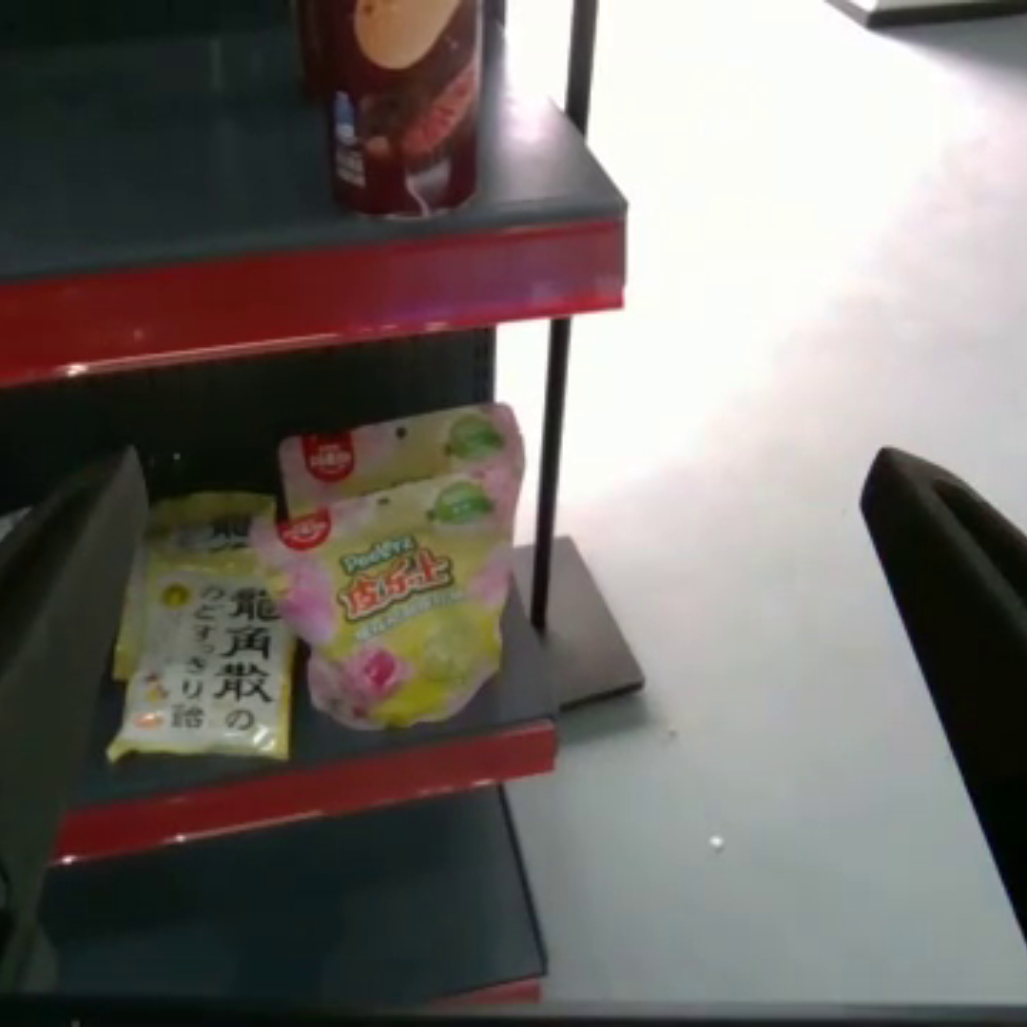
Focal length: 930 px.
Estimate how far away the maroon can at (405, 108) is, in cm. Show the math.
True size ≈ 6.1 cm
Edges: (329, 108), (477, 108)
Size in pixels = 477 − 329 = 148 px
Depth = focal length × true size / size in pixels = 930 × 6.1 / 148 = 38.3 cm
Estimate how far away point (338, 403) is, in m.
0.843
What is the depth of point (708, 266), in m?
2.288
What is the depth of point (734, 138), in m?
2.707
